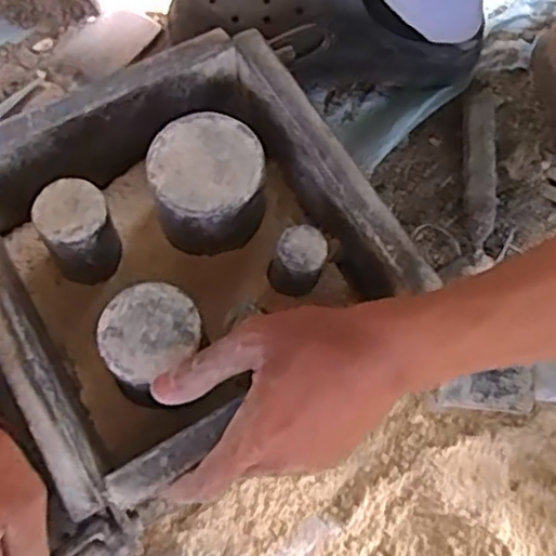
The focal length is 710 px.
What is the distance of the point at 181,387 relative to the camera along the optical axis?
38.3 centimetres

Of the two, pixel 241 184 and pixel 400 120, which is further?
pixel 400 120

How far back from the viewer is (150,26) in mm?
626

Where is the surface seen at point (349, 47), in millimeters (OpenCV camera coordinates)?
(58, -186, 557)

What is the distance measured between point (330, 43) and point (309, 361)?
0.299m

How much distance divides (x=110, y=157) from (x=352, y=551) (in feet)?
1.047

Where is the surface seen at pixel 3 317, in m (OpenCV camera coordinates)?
(-0.153, 0.021, 0.415)

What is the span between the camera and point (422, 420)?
1.671ft

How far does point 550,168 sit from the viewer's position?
0.590 meters

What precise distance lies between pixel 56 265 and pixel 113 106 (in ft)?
0.385

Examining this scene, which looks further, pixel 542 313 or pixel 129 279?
pixel 129 279

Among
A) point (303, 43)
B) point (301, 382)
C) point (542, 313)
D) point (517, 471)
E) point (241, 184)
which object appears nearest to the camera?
point (542, 313)

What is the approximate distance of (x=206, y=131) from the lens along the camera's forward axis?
460mm

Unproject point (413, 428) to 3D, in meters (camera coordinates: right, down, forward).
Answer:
(0.096, 0.105, 0.507)

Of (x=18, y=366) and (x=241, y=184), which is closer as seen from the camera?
(x=18, y=366)

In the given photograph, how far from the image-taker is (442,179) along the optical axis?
0.591 meters

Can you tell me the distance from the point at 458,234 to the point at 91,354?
29.5 cm

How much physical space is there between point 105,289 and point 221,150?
130 millimetres

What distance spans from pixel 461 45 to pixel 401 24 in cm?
6.8

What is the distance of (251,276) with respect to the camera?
496 mm

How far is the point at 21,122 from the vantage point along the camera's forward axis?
1.491ft

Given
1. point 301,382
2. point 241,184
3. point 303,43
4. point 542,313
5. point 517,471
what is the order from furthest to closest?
point 303,43
point 517,471
point 241,184
point 301,382
point 542,313

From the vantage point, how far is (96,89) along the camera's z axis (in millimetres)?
469
